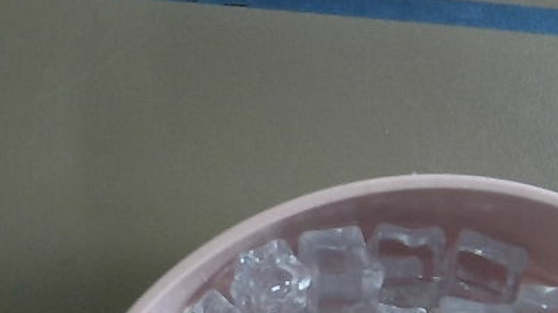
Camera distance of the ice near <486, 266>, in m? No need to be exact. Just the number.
0.21

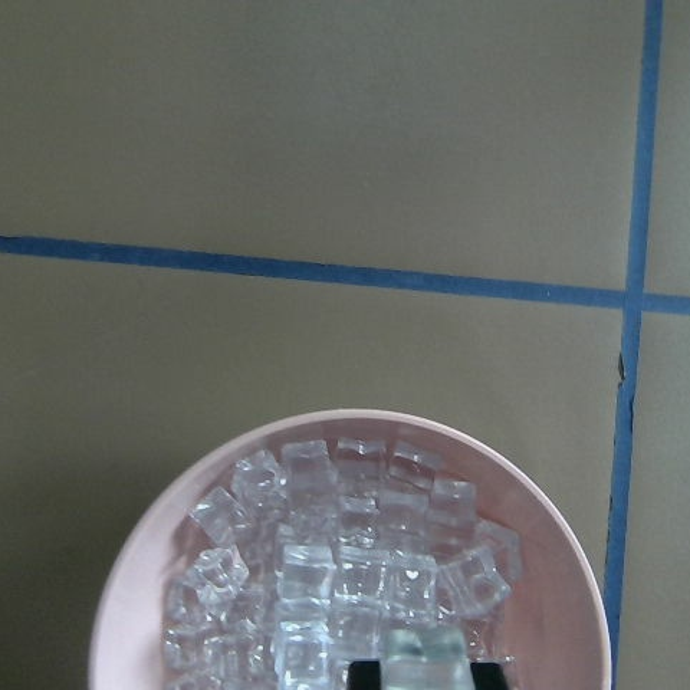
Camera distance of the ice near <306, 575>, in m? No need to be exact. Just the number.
0.29

